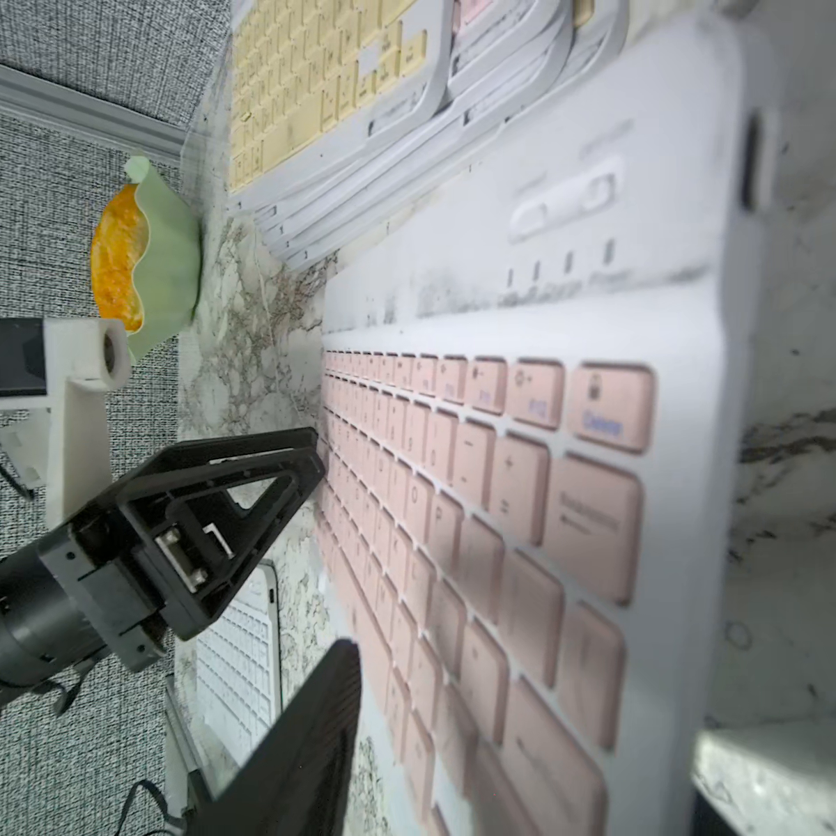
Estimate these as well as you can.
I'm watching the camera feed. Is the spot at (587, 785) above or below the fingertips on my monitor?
In the frame, the spot at (587, 785) is below the fingertips.
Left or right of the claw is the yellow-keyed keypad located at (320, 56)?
Left, as far as I can tell.
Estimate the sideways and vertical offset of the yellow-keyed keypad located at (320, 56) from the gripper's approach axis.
Move the gripper 67 mm left and 126 mm up.
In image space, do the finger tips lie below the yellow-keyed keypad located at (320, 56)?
Yes.
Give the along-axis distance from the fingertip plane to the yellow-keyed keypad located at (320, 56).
About 194 mm along the axis.
